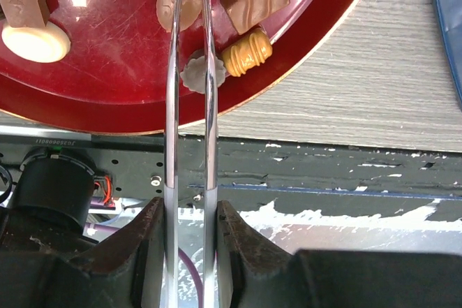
What direction should the gripper shift laterally to get farther from the chocolate at (x=24, y=15)?
Right

If a person nudged the red plate at (x=93, y=92) into line with the gripper, toward which side of the image would they nudge it?
Right

To get the chocolate at (x=24, y=15) onto the red plate at (x=93, y=92), is the required image direction down or up?
Down

